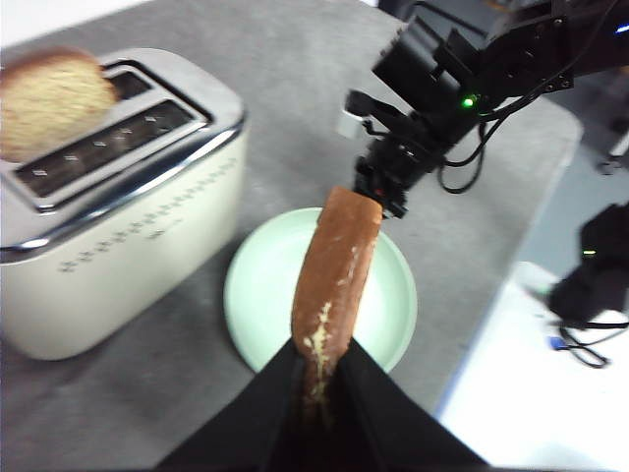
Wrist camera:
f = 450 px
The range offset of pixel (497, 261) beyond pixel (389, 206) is 0.138 m.
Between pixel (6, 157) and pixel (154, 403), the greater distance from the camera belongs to pixel (154, 403).
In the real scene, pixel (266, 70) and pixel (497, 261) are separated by 0.497 m, point to point.
